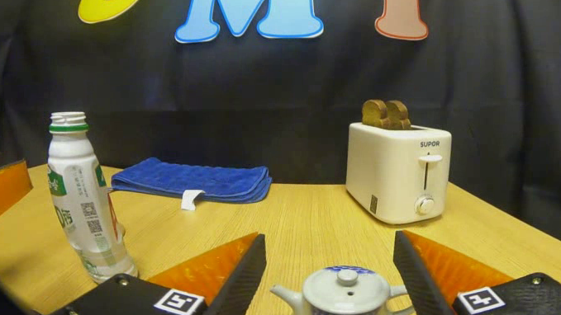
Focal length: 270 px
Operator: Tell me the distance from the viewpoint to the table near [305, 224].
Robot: The table near [305, 224] lies at roughly 0.408 m from the camera.
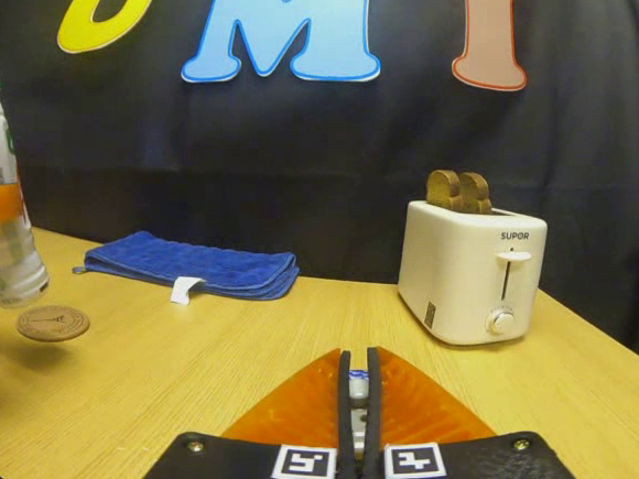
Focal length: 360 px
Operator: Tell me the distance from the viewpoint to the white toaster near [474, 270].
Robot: The white toaster near [474, 270] lies at roughly 0.325 m from the camera.
